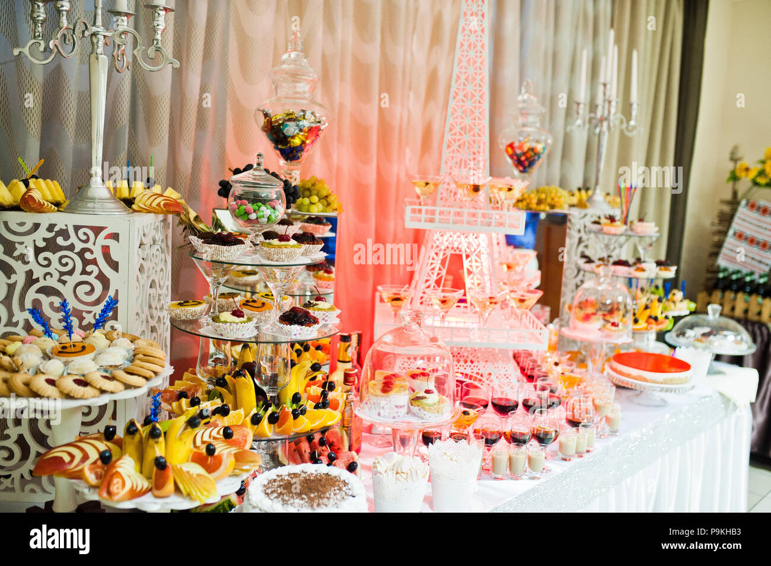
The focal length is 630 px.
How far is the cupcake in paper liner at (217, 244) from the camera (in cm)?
172.9
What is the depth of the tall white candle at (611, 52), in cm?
337.7
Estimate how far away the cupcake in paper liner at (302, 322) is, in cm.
174.1
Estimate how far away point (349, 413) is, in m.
2.021
